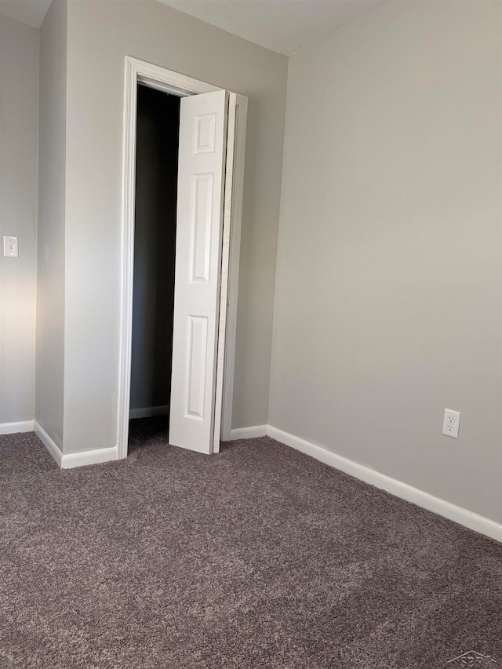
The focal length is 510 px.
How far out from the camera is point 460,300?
7.80 ft

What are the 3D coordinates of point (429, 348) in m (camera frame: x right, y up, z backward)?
(0.88, -0.07, -2.52)

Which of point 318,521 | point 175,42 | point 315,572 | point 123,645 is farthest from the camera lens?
point 175,42

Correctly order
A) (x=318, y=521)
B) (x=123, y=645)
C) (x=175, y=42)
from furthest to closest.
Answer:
(x=175, y=42) → (x=318, y=521) → (x=123, y=645)

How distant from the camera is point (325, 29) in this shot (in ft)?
9.92

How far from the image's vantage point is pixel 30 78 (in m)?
3.18

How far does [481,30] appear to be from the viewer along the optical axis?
89.1 inches

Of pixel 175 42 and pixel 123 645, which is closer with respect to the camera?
pixel 123 645

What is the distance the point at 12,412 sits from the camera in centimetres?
336

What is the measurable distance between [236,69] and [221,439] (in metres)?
2.37

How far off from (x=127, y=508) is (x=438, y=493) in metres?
1.49

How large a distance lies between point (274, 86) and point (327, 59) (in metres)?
0.41

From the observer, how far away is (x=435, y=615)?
1695 millimetres

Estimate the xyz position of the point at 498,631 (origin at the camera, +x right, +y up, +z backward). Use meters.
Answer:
(0.79, -0.95, -1.63)

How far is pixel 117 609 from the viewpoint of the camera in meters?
1.64

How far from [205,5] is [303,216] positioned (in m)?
1.30

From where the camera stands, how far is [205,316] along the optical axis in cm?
312

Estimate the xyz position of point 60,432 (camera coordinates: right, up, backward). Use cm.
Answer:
(-107, -55, -288)

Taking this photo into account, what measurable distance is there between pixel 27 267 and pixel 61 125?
98 cm

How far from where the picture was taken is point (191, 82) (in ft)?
9.89

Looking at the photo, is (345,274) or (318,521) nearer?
(318,521)

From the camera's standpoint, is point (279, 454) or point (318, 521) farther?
point (279, 454)

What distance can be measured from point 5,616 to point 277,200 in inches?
109
